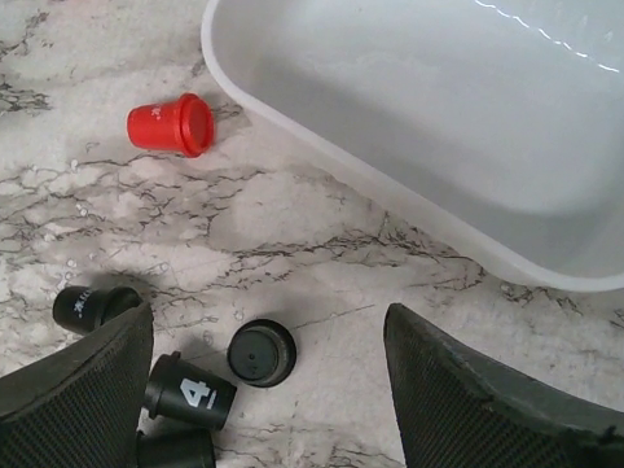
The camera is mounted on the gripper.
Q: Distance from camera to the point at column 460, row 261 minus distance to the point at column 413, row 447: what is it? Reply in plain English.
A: It's 16.8 cm farther away.
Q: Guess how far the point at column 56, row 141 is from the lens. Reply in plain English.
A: Looks like 31.9 cm.
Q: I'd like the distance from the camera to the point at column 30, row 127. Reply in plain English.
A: Depth: 32.3 cm.
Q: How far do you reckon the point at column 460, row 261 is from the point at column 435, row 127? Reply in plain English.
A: I'd say 7.8 cm.
